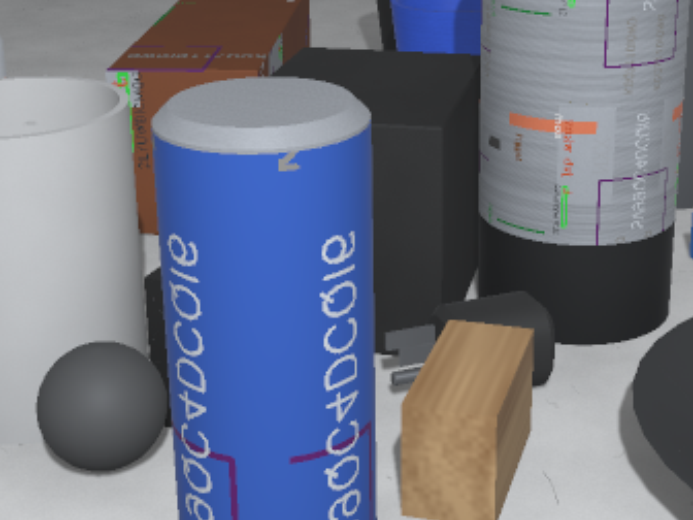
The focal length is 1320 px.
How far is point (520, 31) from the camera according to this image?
45.6cm

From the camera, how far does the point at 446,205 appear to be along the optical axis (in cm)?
46.8

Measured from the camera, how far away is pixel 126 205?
43.4cm

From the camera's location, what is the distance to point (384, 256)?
1.548ft

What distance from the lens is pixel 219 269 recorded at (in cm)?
30.7

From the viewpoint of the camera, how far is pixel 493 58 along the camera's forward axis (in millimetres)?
472
